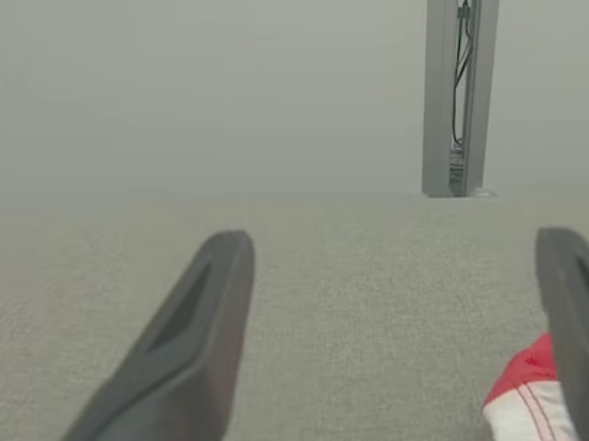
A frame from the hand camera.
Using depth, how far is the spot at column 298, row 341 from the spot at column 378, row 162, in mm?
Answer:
The distance is about 472 millimetres.
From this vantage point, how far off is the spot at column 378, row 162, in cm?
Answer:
Close to 78.9 centimetres.
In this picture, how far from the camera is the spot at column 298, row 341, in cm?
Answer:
It's 34.2 centimetres away.
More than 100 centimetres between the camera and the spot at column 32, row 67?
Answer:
no
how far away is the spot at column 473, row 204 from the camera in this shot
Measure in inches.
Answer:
Roughly 18.8 inches from the viewpoint.
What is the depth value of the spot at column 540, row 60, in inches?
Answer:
28.8 inches from the camera.
